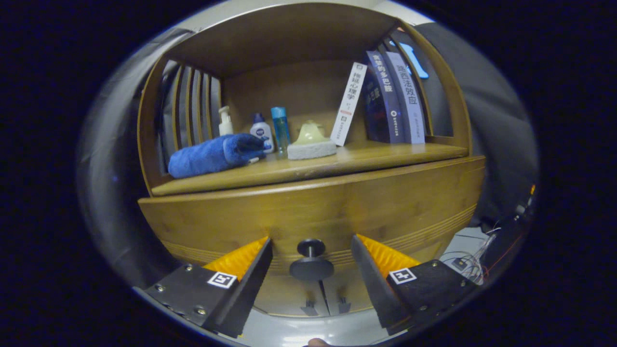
Which is at a greater distance from the camera, the countertop at pixel <385, 155> or the blue tube at pixel <280, 127>? Answer: the blue tube
Quick one: depth of the white pump bottle at pixel <225, 122>? Answer: 37.3 cm
Which lies at the greater depth: the rolled blue towel at pixel <214, 155> or the spot at pixel <364, 166>? Answer: the rolled blue towel at pixel <214, 155>
What's the camera's distance to the sponge at pixel <311, 143>? Answer: 21.5 cm
Compare the depth of the spot at pixel <385, 228> and the spot at pixel <211, 154>. Which is farther? Answer: the spot at pixel <211, 154>
I need to know which is nearer the camera, the spot at pixel <217, 87> or the spot at pixel <386, 102>. Answer: the spot at pixel <386, 102>
